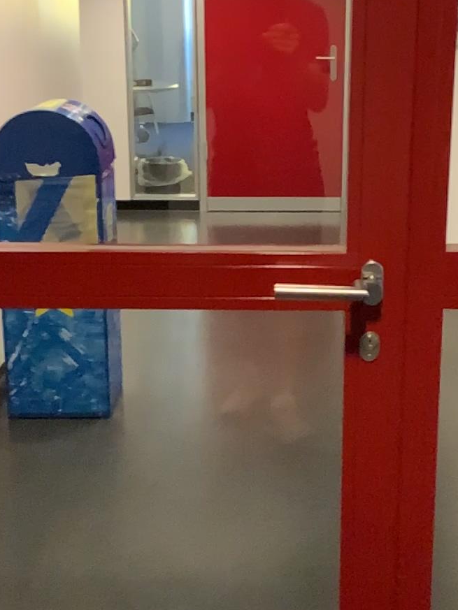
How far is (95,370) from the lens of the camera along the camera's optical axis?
13.2 feet

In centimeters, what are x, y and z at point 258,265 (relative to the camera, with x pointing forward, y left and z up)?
(169, -4, 6)

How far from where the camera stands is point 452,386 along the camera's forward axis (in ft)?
13.7

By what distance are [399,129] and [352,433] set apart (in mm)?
488

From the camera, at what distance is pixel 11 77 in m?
4.52

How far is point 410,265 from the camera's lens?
65.6 inches

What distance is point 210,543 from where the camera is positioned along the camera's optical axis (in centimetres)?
311

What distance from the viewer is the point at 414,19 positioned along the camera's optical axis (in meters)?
1.56

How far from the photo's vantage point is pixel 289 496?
341 cm

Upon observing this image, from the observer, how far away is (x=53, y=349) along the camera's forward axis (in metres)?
4.00

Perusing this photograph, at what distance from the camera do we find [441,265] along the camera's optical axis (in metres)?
1.67

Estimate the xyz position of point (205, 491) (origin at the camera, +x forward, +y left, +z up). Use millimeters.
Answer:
(3440, 72, -576)

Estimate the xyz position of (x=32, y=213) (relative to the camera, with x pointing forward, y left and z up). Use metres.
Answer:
(3.84, 0.67, 0.31)
